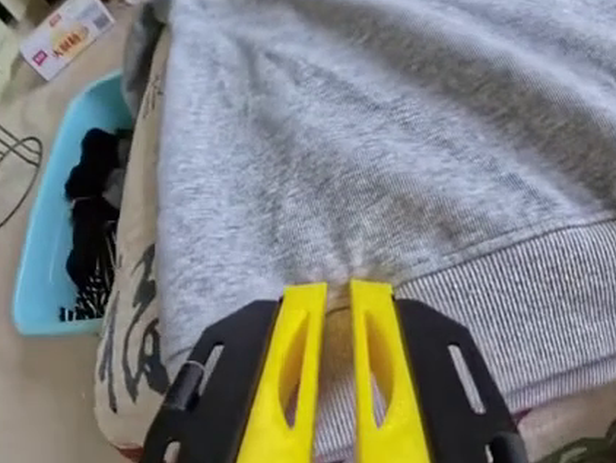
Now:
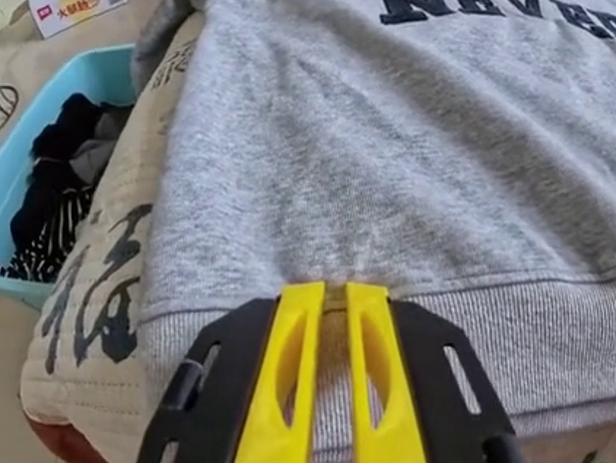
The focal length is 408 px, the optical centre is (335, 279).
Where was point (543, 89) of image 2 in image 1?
[525, 8]
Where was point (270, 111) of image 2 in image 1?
[248, 115]
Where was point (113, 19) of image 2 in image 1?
[106, 43]
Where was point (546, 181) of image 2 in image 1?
[540, 117]
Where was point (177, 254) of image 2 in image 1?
[179, 292]
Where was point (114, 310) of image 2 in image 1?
[150, 348]
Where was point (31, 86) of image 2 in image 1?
[50, 131]
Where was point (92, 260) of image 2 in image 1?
[124, 305]
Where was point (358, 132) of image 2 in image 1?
[334, 113]
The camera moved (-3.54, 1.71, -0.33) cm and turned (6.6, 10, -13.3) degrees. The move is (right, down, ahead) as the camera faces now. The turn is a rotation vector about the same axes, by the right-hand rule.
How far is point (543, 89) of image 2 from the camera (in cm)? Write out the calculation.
Match in image 1: (525, 8)
Lens distortion: too large to triangulate
Estimated depth ≈ 26.5 cm
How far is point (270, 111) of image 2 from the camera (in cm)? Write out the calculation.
Match in image 1: (248, 115)
Lens distortion: too large to triangulate
Estimated depth ≈ 25.1 cm
